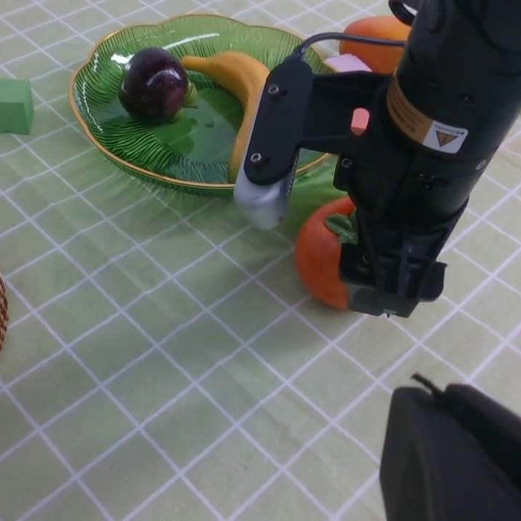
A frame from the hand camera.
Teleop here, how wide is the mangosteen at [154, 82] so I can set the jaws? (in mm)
66 mm.

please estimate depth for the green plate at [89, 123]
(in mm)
591 mm.

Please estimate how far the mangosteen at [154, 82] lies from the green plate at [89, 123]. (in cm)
6.9 cm.

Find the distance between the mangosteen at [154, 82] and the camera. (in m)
0.580 m.

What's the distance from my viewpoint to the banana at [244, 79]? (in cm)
59.1 cm.

